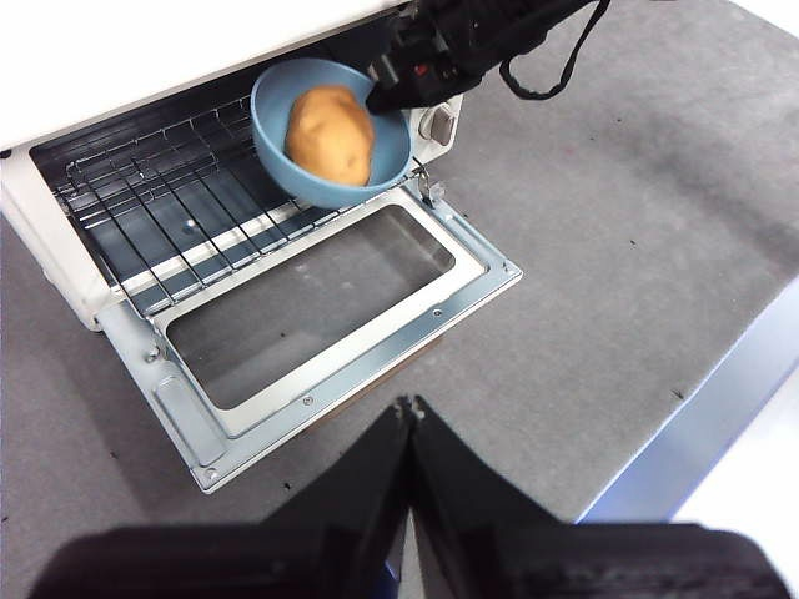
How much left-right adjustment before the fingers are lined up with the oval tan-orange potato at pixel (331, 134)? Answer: 5.7cm to the left
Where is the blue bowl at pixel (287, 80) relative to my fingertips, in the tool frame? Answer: 9.1cm to the left, then 7.6cm up, then 34.8cm forward
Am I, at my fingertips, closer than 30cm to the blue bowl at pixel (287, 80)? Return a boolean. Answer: False
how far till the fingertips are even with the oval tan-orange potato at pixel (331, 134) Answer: 32.0cm
